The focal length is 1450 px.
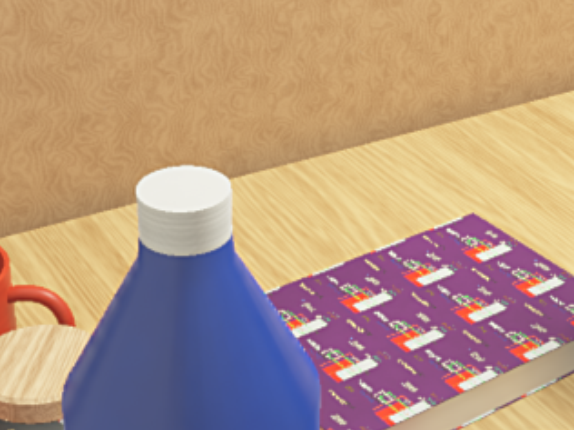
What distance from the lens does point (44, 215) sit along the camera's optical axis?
3.518 feet

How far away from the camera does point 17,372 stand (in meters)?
0.721

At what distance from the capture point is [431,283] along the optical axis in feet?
3.078

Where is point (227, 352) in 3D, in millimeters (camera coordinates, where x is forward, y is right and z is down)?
(471, -19, 44)

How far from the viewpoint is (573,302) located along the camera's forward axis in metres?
0.918

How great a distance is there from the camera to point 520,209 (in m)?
1.076

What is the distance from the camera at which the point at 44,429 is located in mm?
710

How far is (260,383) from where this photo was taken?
0.477 meters

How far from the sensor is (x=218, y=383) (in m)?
0.470

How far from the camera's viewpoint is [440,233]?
0.993 m
